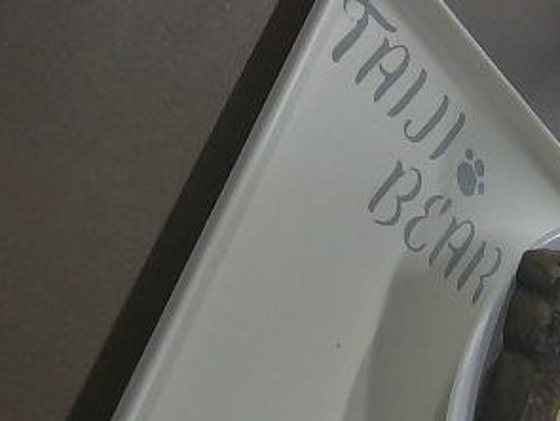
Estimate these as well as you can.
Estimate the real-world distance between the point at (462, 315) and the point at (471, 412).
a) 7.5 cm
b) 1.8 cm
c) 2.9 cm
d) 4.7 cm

d)

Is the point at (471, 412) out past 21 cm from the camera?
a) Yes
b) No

a)

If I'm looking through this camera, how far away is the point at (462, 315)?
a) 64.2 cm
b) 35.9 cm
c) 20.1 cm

b)

